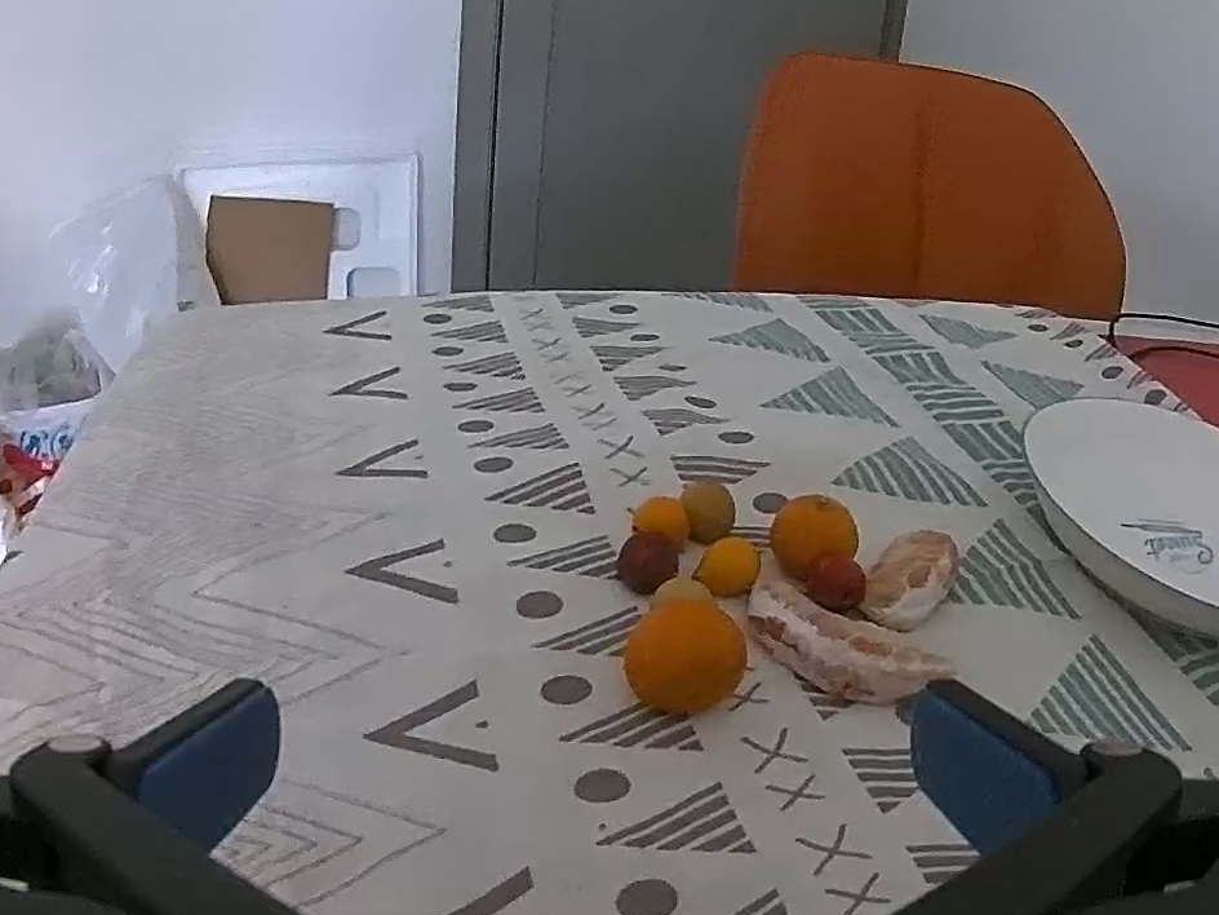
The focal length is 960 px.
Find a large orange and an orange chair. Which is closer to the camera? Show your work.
Large orange: pixel (685, 654), depth ≈ 32.2 cm
Orange chair: pixel (927, 180), depth ≈ 96.2 cm
Depths: 32.2 < 96.2
Closer to the camera: large orange
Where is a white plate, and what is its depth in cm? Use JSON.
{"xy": [1192, 529], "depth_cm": 45.9}
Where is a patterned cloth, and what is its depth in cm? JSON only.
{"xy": [404, 503], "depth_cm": 42.7}
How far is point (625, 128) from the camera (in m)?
1.790
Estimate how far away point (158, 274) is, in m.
1.531
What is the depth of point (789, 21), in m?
1.740
